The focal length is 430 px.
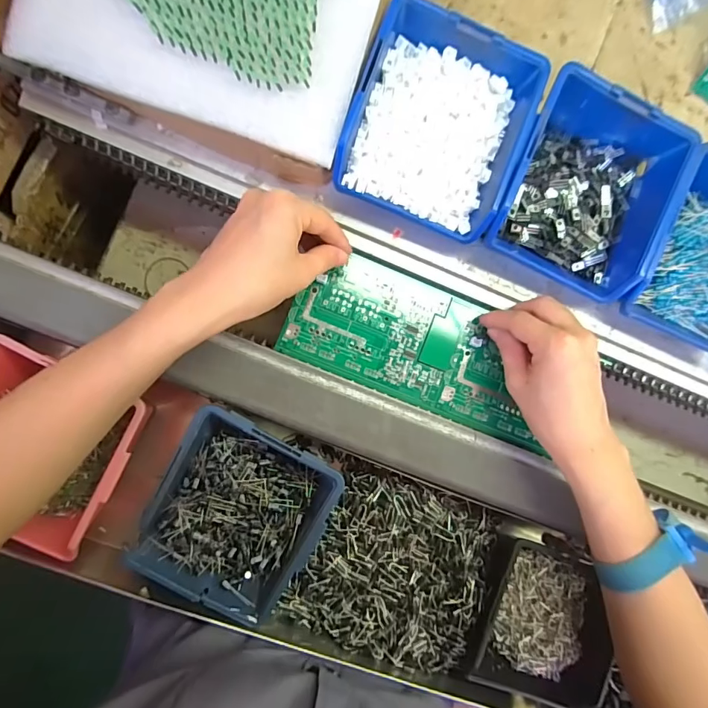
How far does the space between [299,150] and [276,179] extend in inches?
1.61

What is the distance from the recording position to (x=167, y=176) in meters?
0.34

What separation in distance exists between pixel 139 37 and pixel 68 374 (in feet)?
0.71

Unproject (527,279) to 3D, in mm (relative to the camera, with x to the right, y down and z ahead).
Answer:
(140, -60, 350)

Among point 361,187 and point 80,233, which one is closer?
point 361,187

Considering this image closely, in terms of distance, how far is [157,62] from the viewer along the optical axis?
290mm

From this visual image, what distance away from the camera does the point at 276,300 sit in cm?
27.6

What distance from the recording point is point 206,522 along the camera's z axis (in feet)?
1.08

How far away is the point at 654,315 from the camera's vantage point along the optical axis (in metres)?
0.35

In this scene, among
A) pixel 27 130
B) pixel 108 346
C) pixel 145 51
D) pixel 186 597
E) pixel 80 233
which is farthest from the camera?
pixel 80 233

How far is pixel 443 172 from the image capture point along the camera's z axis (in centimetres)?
32.7

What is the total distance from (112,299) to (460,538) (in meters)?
0.33

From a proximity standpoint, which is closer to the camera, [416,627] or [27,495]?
[27,495]

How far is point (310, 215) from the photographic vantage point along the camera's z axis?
0.924ft

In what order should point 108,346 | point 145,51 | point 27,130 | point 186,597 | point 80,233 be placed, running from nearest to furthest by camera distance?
point 108,346
point 145,51
point 186,597
point 27,130
point 80,233

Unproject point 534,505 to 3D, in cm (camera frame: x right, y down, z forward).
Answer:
(14.4, 12.1, 33.9)

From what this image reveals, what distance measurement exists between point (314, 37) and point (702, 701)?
1.582ft

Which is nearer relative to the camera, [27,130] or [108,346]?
[108,346]

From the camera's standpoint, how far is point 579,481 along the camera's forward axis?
0.28 m

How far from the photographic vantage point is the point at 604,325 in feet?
1.16

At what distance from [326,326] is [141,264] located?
209 millimetres

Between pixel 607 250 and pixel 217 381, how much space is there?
315 mm

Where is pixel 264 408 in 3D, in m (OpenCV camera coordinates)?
(-0.067, 0.041, 0.328)
